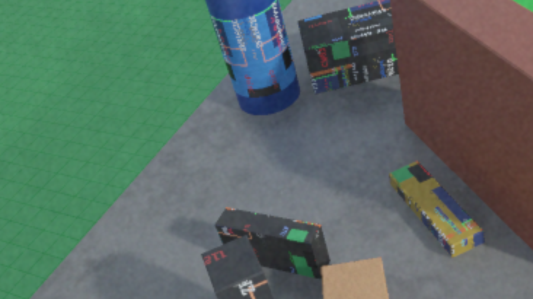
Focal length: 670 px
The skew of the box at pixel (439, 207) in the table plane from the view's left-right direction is 69 degrees.
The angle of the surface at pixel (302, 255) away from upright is 0 degrees.
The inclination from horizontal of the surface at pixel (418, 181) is 0 degrees.
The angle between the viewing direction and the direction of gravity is 52 degrees.
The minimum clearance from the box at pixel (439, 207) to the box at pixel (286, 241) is 5.3 cm.
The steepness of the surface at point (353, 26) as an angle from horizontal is 0 degrees.
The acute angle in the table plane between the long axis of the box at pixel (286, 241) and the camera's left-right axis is 26 degrees.
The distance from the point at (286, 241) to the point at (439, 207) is 8.2 cm.
